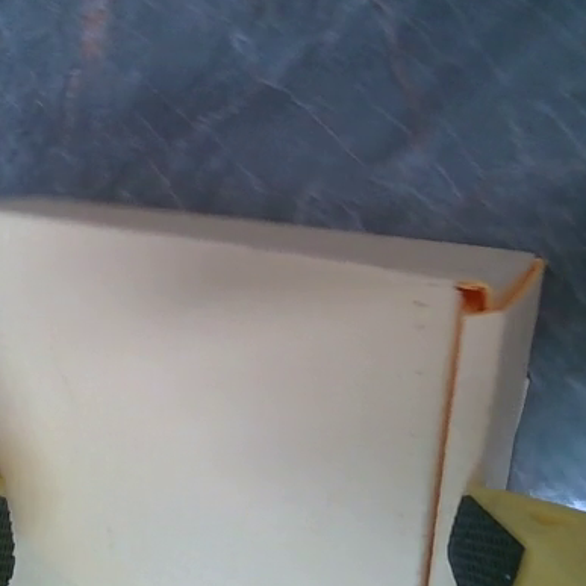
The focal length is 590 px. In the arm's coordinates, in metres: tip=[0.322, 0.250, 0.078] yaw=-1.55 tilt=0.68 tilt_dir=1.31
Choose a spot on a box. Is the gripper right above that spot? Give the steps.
Box: pixel (211, 403)
Spot straight below the gripper: (305, 454)
Gap right in the image ≈ -0.022 m
Gap up in the image ≈ 0.003 m
Image right, in the arm's axes = (cos(yaw), sin(yaw)) = (cos(-1.55), sin(-1.55)) = (0.021, -1.000)
Image up, in the arm's axes = (-sin(yaw), cos(yaw)) = (1.000, 0.021)
Move = gap right × image right + gap up × image up = -0.022 × (0.021, -1.000) + 0.003 × (1.000, 0.021) = (0.003, 0.022) m
New position = tip + move = (0.322, 0.250) + (0.003, 0.022) = (0.325, 0.272) m
Length of the move = √(0.003² + 0.022²) = 0.022 m
Lined up (within 0.02 m)? 0.022 ≥ 0.02, so no
